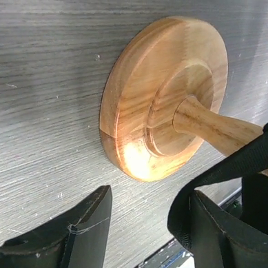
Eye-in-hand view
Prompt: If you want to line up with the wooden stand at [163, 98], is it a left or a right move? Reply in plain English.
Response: I'm going with right.

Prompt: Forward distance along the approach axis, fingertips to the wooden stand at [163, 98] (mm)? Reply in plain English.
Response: About 94 millimetres.

